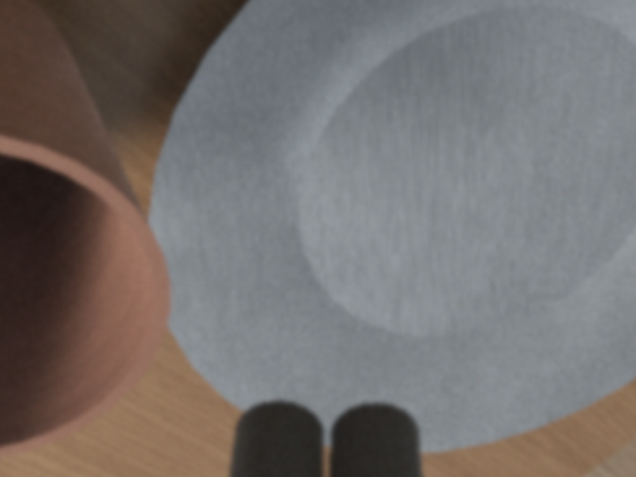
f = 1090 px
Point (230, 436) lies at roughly 0.37m from the camera.
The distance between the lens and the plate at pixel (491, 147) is 0.32m.
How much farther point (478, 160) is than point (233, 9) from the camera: 0.04m.
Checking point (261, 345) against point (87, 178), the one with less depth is point (87, 178).
